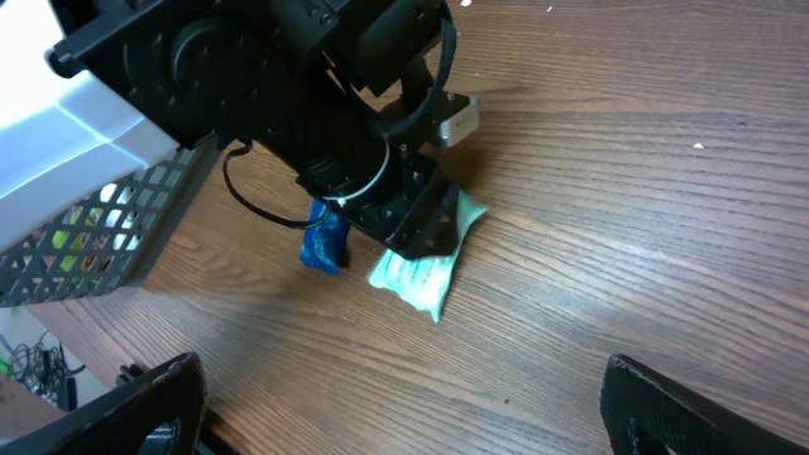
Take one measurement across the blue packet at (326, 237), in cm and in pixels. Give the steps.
Physical size ≈ 4.5 cm
Endpoints: (305, 232), (346, 242)
Size in pixels = √((346 - 305)² + (242 - 232)²) = 42 px
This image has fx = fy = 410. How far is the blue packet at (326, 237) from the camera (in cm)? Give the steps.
Depth = focal length × physical size / size in pixels = 410 × 4.5 / 42 = 43.9 cm
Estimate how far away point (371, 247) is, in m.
0.449
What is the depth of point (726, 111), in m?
0.318
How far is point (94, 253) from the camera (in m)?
0.538
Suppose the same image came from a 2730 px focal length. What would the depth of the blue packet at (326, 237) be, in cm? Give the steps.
Depth = focal length × physical size / size in pixels = 2730 × 4.5 / 42 = 292.5 cm
